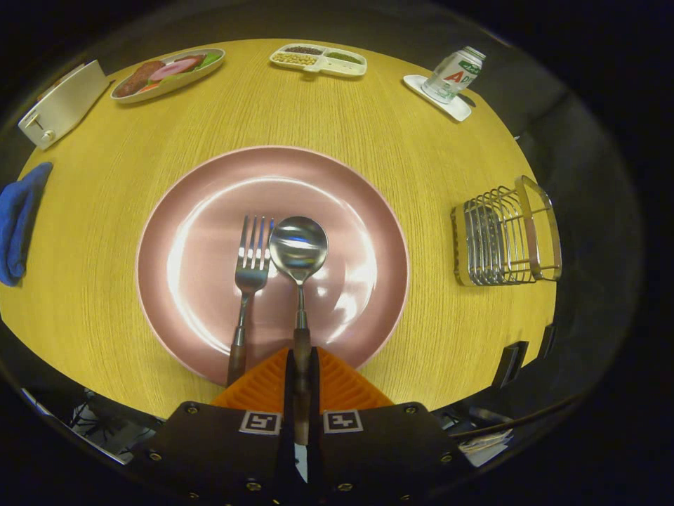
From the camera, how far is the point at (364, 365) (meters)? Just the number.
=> 0.150
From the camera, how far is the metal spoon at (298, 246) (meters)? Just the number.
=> 0.155
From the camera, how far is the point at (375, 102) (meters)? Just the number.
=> 0.241
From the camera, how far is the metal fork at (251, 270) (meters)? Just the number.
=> 0.148
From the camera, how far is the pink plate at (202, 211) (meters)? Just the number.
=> 0.142
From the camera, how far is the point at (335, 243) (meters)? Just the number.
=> 0.173
